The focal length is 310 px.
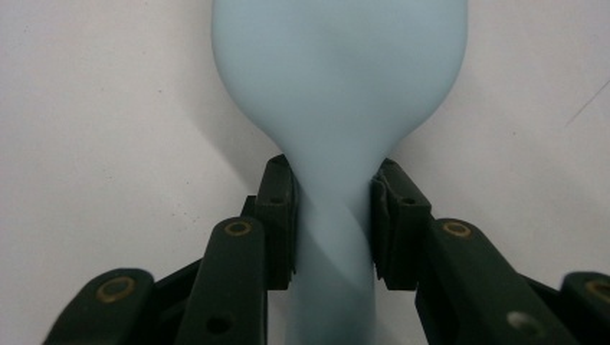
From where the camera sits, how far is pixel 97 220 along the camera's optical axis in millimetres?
109

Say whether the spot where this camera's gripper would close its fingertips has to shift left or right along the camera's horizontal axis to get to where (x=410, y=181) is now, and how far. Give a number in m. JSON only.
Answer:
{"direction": "right", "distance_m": 0.020}

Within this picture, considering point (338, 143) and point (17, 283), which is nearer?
point (338, 143)

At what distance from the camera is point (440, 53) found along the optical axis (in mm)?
78

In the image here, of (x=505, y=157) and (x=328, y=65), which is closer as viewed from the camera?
(x=328, y=65)

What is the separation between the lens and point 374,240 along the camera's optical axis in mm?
87

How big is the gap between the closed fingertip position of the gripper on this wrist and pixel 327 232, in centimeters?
2.9

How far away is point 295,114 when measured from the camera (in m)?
0.080

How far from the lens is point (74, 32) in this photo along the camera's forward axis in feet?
0.390

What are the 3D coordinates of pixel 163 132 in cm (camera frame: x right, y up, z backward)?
(-5.1, 1.5, -11.4)

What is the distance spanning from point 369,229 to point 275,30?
5.7 centimetres

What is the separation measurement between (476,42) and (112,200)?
14.9cm

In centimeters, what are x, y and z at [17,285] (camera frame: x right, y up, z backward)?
(-9.7, -3.8, -10.5)

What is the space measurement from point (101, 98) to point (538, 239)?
167 mm

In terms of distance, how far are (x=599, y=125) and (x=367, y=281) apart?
0.109 meters

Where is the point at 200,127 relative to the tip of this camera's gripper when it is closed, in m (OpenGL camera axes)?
(-0.047, 0.025, -0.002)

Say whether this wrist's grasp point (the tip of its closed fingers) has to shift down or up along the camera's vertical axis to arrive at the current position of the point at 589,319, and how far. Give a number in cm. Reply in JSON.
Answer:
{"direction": "down", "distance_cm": 1.7}

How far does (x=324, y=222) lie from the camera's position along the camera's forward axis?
85 mm

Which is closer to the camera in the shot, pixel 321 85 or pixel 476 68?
pixel 321 85

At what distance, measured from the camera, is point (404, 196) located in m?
0.077

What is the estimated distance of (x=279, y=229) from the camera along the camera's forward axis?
0.074 metres

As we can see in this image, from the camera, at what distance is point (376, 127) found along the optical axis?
3.24 inches

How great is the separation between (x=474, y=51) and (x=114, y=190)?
0.144 metres

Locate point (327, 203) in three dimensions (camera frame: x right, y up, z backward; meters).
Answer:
(0.006, -0.008, -0.086)

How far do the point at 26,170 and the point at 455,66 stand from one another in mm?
144
